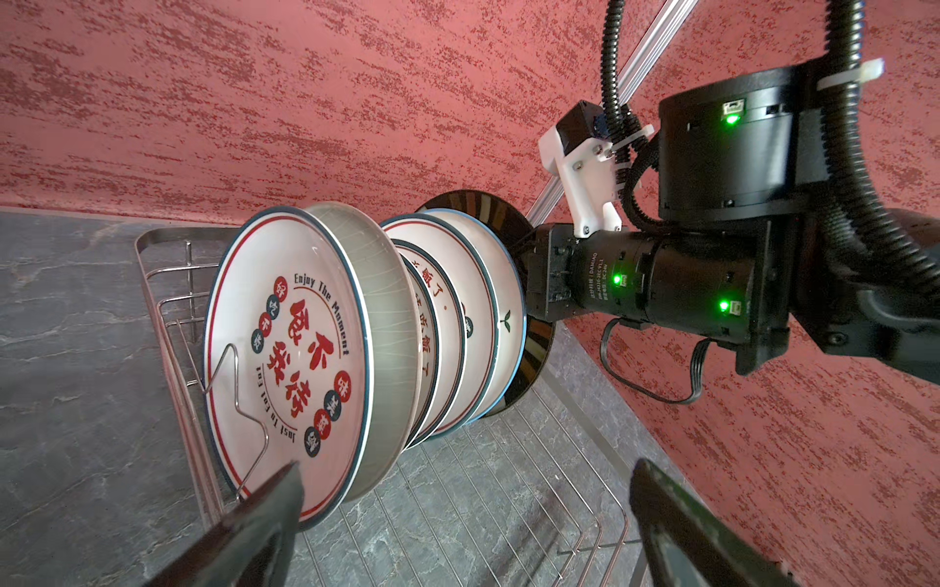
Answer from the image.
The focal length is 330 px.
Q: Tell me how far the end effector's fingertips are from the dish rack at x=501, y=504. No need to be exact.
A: I'd put it at 0.32m.
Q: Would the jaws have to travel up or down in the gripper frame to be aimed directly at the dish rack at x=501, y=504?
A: Move down.
